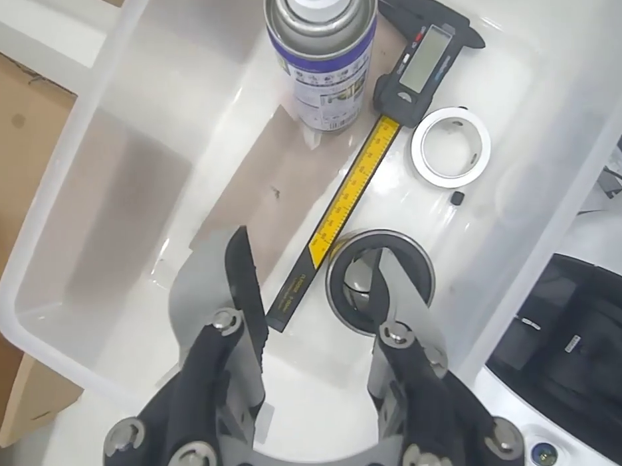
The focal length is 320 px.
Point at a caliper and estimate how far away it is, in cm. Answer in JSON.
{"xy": [356, 168], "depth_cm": 20.6}
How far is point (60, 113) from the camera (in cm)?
22.7
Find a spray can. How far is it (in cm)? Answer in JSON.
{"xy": [324, 56], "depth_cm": 12.0}
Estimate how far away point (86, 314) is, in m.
0.167
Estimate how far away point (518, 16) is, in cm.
19.7
